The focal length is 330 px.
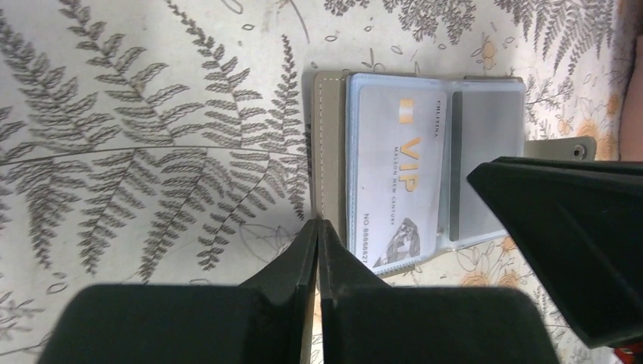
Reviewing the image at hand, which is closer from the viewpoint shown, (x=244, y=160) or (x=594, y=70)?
(x=244, y=160)

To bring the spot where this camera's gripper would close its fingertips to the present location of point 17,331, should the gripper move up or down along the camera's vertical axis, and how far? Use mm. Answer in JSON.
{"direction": "down", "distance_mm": 28}

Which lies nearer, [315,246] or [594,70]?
[315,246]

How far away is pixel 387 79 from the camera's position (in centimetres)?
15.3

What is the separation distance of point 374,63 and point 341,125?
0.118 feet

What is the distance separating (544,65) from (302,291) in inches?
9.74

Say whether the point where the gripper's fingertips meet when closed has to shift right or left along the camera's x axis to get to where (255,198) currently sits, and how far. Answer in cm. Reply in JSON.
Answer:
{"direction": "left", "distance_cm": 2.6}

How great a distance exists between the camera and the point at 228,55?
0.404 ft

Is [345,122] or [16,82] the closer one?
[16,82]

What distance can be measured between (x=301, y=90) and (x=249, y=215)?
0.057 m

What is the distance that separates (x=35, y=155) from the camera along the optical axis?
0.326 ft

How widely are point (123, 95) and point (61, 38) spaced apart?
2.2 cm

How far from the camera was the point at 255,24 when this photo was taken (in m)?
0.126

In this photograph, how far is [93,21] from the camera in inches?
4.01

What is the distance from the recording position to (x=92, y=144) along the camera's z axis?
0.106m

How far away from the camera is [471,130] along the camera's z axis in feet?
0.616

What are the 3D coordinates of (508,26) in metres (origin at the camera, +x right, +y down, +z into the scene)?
(0.116, -0.099, 0.202)

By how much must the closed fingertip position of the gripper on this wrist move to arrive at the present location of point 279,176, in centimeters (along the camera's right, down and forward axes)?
(-1.7, -2.3, -0.9)

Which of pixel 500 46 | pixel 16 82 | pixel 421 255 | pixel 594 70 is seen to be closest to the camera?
pixel 16 82

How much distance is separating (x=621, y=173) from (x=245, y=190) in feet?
0.502

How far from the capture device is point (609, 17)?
0.262 m

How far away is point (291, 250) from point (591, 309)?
0.116m

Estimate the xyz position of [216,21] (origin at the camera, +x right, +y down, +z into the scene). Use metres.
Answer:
(-0.039, -0.060, 0.119)

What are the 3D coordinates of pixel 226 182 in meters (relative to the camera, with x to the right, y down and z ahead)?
(-0.039, -0.001, 0.129)

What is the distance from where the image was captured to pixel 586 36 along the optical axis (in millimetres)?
249

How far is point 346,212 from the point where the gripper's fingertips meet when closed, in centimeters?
1.6

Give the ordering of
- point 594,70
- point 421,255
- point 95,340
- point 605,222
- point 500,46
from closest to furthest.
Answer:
point 95,340 → point 605,222 → point 421,255 → point 500,46 → point 594,70
